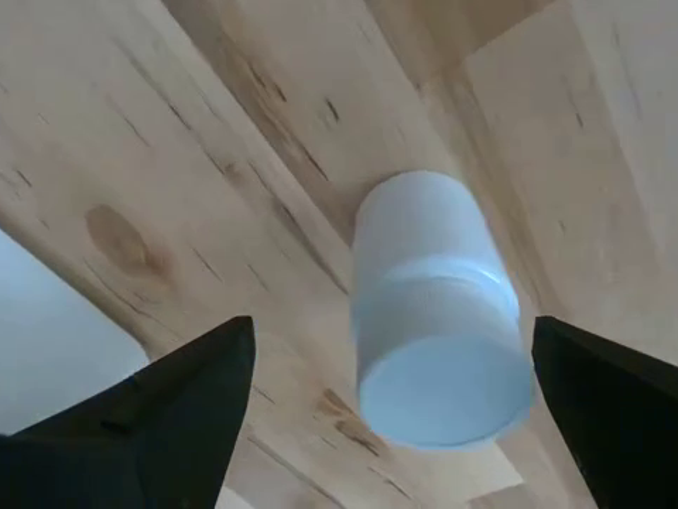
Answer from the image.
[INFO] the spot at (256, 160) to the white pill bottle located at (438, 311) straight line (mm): 80
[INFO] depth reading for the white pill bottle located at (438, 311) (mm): 87
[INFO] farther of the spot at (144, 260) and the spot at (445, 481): spot at (445, 481)
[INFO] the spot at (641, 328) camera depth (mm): 168
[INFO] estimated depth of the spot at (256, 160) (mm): 141
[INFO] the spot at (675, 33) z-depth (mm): 116
